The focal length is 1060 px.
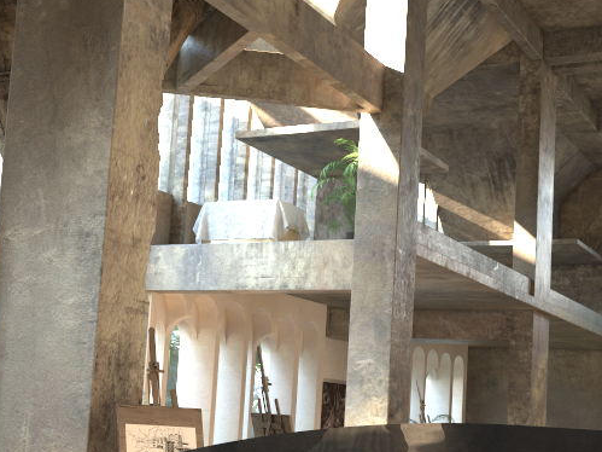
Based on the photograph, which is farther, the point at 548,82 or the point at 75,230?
the point at 548,82

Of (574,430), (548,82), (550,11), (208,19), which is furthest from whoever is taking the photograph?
(548,82)

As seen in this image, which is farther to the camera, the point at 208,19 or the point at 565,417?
the point at 565,417

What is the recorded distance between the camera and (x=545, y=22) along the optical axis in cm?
2101

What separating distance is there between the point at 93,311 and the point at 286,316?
13.0 meters

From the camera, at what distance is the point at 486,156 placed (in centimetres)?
2685

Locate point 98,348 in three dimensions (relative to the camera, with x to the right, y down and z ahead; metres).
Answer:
(-1.47, 0.89, 7.59)

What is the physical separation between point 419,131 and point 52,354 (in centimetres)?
835

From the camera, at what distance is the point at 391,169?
14.4 meters

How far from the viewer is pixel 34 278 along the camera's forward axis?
313 inches

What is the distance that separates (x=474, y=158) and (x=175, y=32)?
1627 cm

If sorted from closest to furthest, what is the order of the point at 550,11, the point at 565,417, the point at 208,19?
1. the point at 208,19
2. the point at 550,11
3. the point at 565,417

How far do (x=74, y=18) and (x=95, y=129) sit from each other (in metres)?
0.96

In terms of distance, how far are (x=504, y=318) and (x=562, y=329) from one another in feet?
12.2

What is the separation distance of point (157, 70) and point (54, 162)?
3.60ft

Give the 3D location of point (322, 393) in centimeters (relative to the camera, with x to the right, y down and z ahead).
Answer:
(46, 354, 2233)

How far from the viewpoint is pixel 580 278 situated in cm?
2945

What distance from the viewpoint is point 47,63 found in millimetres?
8289

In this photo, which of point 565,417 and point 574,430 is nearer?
point 574,430

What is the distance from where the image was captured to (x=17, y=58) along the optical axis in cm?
845

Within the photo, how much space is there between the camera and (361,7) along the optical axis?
17394 millimetres

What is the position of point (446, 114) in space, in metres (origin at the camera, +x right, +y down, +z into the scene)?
(3.42, -2.60, 25.44)

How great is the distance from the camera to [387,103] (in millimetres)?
14588
